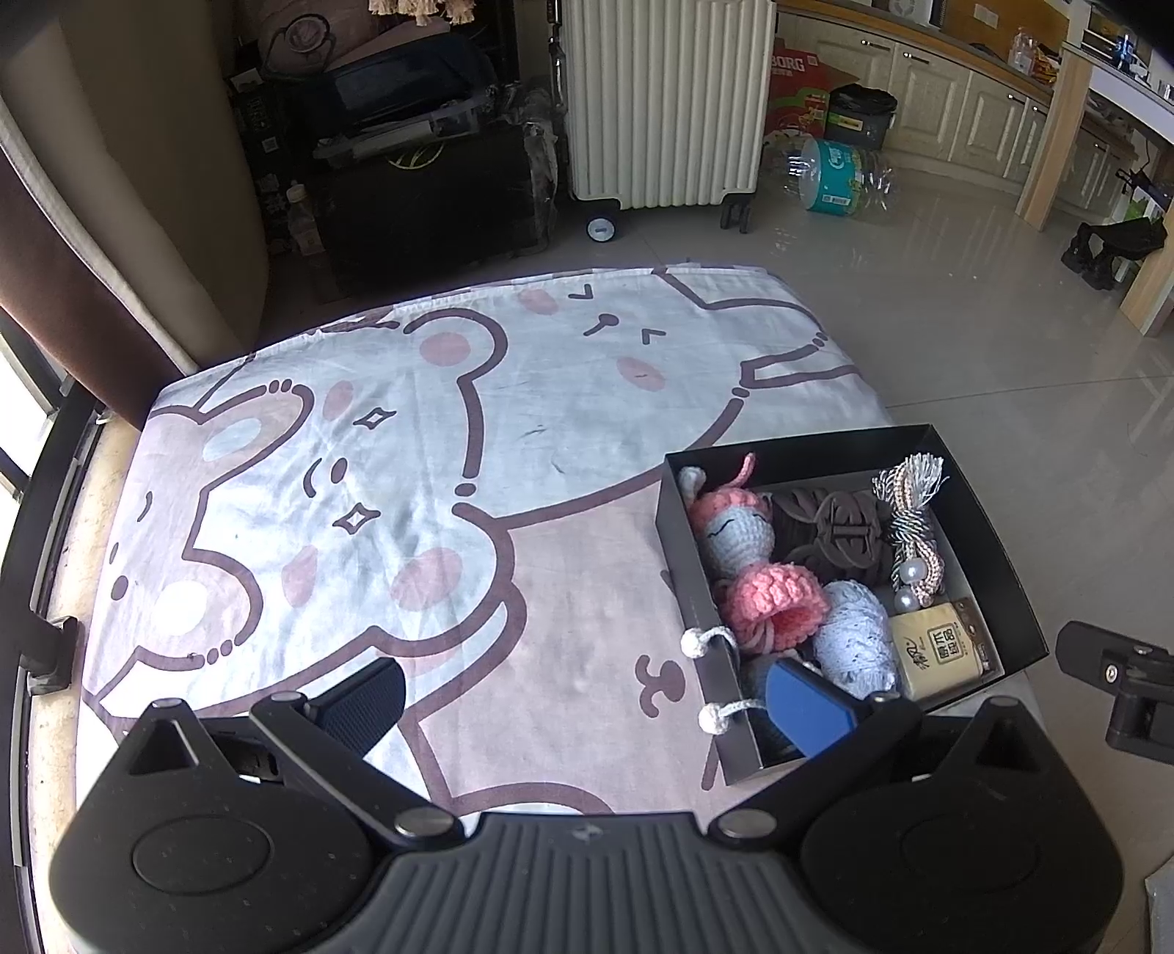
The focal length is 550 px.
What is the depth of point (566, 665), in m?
0.306
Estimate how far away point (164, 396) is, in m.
0.470
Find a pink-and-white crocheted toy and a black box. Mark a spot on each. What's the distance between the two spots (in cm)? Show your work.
Pink-and-white crocheted toy: pixel (772, 604), depth ≈ 25.3 cm
Black box: pixel (808, 459), depth ≈ 32.5 cm
Offset in the image plane ≈ 9.7 cm
Depth offset = 32.5 - 25.3 = 7.2 cm
Distance = √(offset in the image plane² + depth offset²) = √(9.7² + 7.2²) = 12.1 cm
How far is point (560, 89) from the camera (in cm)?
65.0
